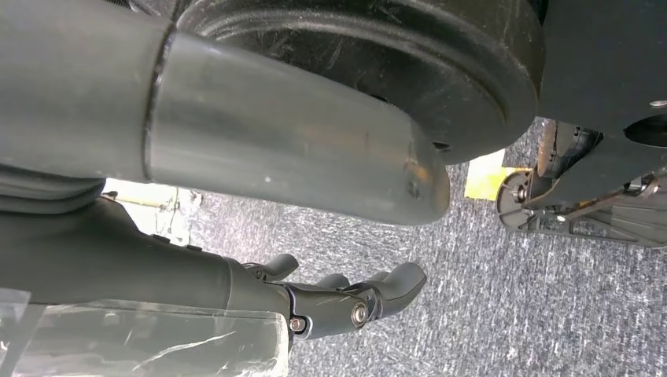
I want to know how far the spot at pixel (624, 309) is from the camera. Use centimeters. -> 43.8
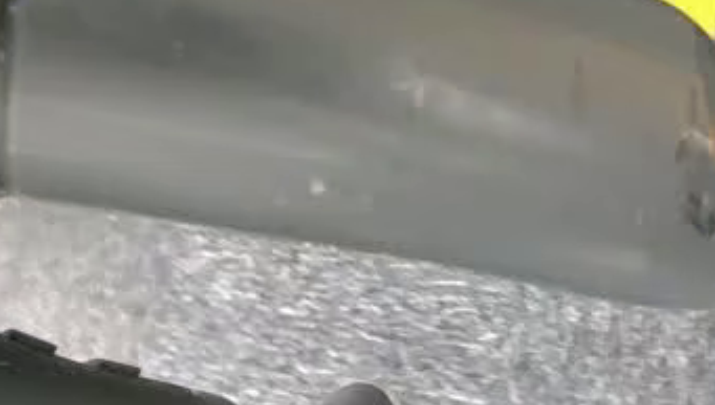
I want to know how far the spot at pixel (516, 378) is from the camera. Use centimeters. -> 70.3
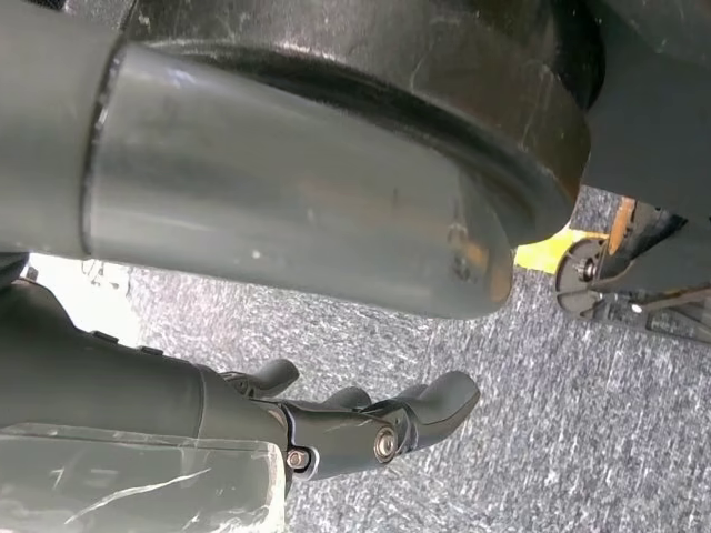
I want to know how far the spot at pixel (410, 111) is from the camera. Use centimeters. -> 8.0
